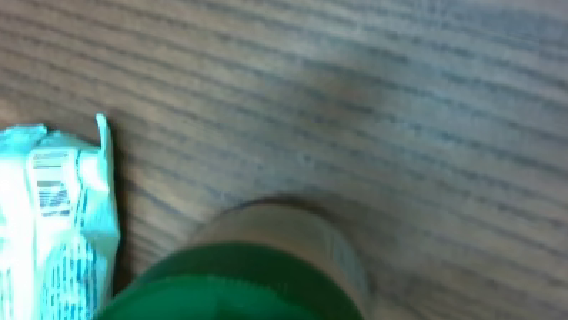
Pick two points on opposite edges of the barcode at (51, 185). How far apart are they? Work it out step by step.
True size ≈ 2.1 cm
Endpoints: (51, 152), (51, 215)
Apparent size = 215 - 152 = 63 px
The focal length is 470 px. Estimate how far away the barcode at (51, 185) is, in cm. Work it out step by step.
Distance from the camera = focal length × true size / apparent size = 470 × 2.1 / 63 = 15.7 cm
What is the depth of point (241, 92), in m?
0.161
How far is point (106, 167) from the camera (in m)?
0.156
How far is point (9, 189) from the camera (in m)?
0.159
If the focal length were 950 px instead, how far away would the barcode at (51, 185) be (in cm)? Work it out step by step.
Distance from the camera = focal length × true size / apparent size = 950 × 2.1 / 63 = 31.7 cm
